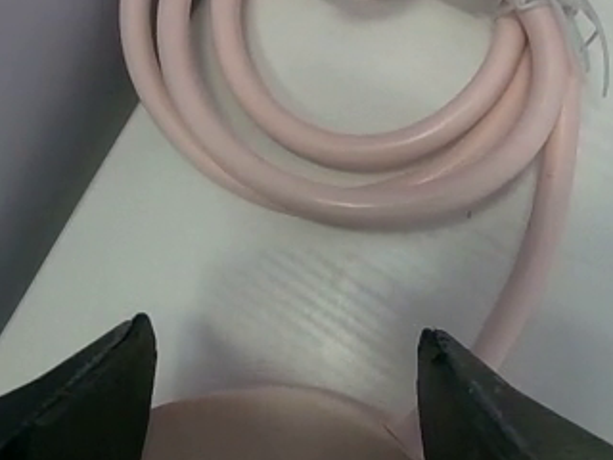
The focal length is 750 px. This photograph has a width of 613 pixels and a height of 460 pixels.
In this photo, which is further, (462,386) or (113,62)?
(113,62)

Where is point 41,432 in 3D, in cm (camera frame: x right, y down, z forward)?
(-3.2, 2.5, 9.1)

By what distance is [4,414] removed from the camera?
96 millimetres

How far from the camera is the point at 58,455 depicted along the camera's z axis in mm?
96

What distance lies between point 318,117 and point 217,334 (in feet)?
0.181

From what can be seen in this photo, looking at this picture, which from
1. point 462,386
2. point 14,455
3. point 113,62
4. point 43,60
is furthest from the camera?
point 113,62

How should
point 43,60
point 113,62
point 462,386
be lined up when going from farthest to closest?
point 113,62, point 43,60, point 462,386

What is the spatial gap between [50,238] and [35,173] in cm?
1.7

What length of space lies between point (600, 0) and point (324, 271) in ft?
0.286

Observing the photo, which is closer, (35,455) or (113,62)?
(35,455)

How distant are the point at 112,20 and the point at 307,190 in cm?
6.2

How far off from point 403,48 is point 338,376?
76 millimetres

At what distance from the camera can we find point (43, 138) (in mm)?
174

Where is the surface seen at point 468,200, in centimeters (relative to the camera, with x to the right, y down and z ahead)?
(3.5, -0.6, 16.3)

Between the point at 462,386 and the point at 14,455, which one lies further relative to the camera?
the point at 462,386

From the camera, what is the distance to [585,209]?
0.534 ft

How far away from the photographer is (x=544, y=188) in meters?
0.163

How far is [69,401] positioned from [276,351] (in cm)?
7.2

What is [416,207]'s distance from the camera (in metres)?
0.163

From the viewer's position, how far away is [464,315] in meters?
0.164

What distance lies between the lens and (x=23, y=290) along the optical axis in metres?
0.182

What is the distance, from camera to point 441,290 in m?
0.165

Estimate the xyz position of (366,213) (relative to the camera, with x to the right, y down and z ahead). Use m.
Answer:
(0.013, -0.003, 0.164)
